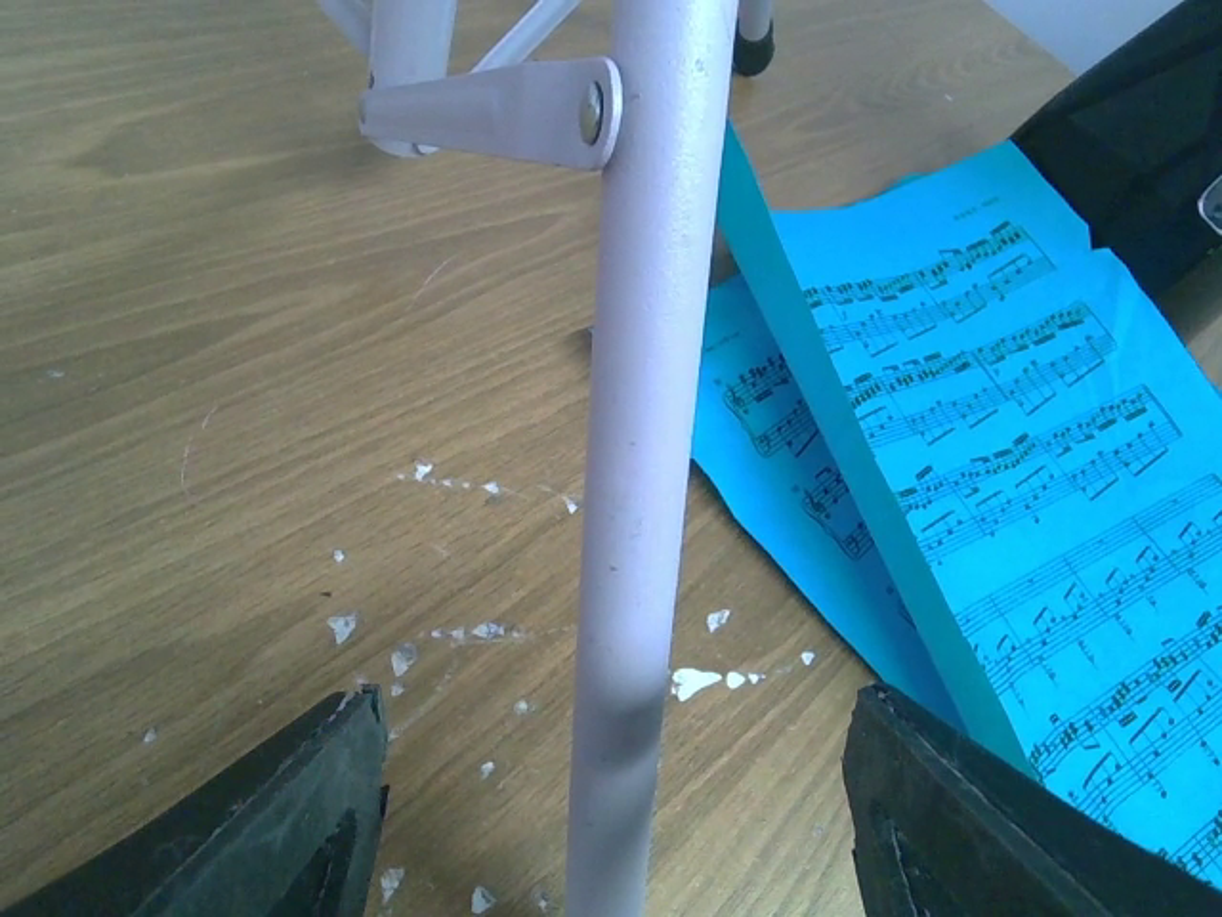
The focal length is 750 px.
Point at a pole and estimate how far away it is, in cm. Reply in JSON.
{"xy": [673, 46], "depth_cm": 7.0}
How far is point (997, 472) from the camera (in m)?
0.25
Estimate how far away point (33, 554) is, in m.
0.15
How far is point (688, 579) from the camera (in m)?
0.20
